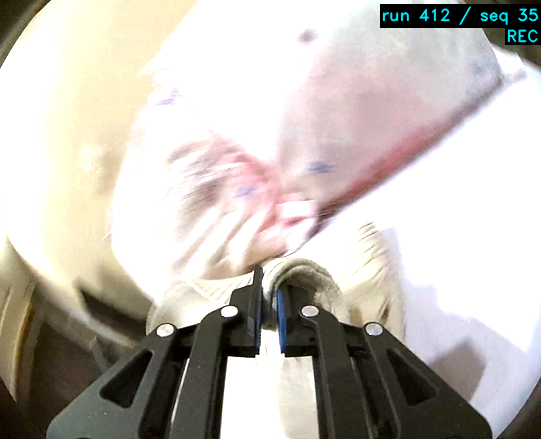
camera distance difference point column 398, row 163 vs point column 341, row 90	0.057 metres.
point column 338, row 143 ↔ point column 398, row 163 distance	0.093 metres.
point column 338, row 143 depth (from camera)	0.214 metres.
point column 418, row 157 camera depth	0.211 metres.
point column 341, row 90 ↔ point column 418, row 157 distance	0.141 metres.
